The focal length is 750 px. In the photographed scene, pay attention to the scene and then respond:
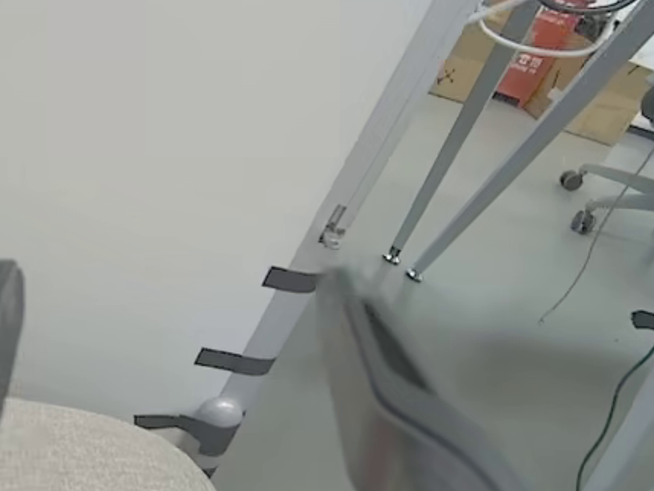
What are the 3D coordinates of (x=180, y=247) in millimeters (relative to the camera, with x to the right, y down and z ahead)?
(-109, 2, 555)

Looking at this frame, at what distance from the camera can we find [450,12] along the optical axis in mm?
507

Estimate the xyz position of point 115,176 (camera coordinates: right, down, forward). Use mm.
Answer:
(-145, -48, 503)

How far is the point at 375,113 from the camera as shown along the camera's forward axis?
534 mm

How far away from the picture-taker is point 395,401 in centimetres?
8.8

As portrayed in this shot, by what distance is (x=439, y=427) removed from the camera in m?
0.085

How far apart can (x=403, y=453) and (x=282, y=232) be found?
0.494 meters

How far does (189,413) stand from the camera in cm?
66.9

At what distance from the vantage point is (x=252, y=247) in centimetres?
57.5

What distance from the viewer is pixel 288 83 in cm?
50.1

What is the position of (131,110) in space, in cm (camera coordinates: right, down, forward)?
(-12.7, -8.9, 47.8)

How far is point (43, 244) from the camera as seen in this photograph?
517 mm

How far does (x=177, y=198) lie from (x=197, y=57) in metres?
0.108

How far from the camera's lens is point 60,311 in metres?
0.556
